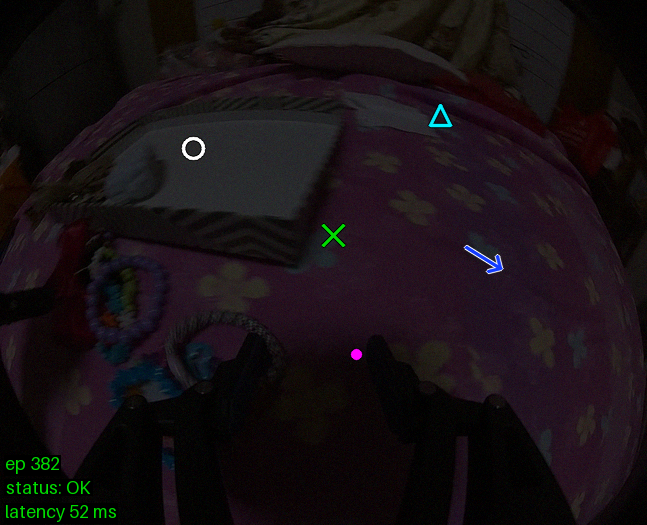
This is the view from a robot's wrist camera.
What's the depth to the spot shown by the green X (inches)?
6.7in
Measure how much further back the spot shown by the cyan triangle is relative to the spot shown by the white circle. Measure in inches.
3.4in
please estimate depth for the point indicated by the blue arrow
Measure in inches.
6.2in
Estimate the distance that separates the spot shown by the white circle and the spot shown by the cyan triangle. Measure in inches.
15.9in
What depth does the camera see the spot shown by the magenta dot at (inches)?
5.0in
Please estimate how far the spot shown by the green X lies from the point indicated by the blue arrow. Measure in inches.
5.5in
